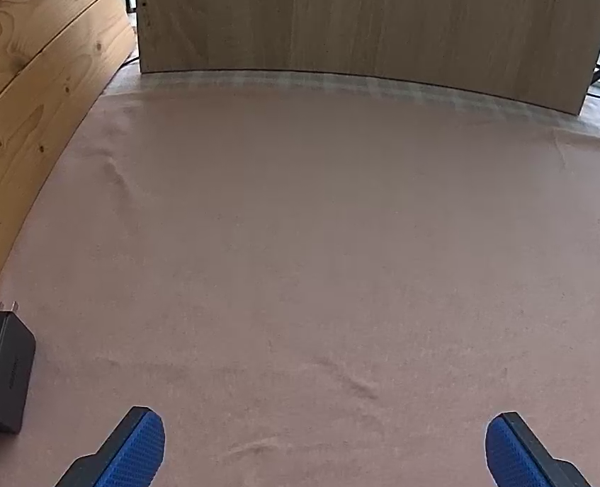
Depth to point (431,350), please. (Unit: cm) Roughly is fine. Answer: 26 centimetres
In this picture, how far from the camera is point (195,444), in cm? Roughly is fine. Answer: 22 centimetres
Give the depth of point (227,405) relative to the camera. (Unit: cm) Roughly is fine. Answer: 24 centimetres
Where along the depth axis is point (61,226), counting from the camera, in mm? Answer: 316 millimetres
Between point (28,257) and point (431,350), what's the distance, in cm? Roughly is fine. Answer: 30 centimetres
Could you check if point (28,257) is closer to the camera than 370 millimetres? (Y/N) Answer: Y
